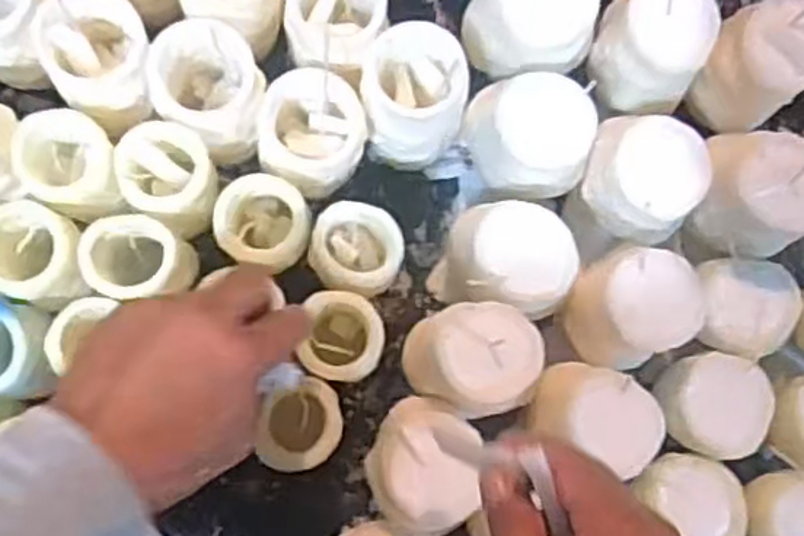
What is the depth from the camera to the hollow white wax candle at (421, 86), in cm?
56.6
